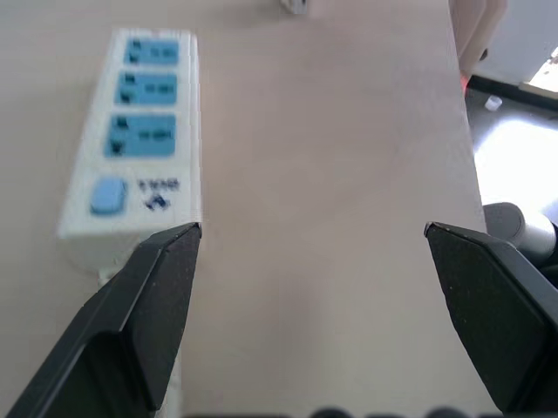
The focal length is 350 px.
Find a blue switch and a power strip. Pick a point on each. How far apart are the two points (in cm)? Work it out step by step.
Blue switch: at (109, 192), depth ~ 14.4 cm
Power strip: at (134, 187), depth ~ 14.9 cm
Offset in the image plane ~ 0.9 cm
Depth offset = 14.9 - 14.4 = 0.5 cm
Distance = sqrt(offset in the image plane**2 + depth offset**2) = sqrt(0.9**2 + 0.5**2) = 1.0 cm
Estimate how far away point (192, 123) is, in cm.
18.1
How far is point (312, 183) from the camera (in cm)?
21.4
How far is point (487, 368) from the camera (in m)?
0.07
